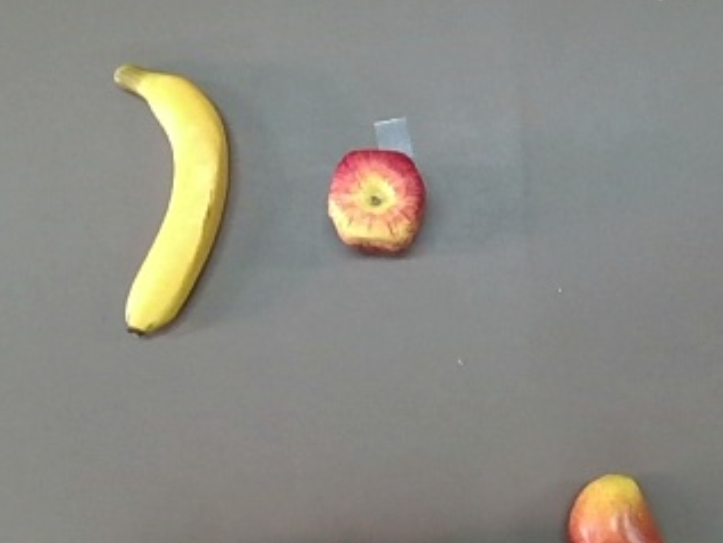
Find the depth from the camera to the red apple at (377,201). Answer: around 60.1 cm
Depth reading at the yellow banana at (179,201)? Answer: around 64.2 cm
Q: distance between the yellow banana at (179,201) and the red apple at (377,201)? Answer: around 14.4 cm
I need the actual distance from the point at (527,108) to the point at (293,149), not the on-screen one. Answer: around 17.3 cm
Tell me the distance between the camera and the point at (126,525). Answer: around 67.0 cm
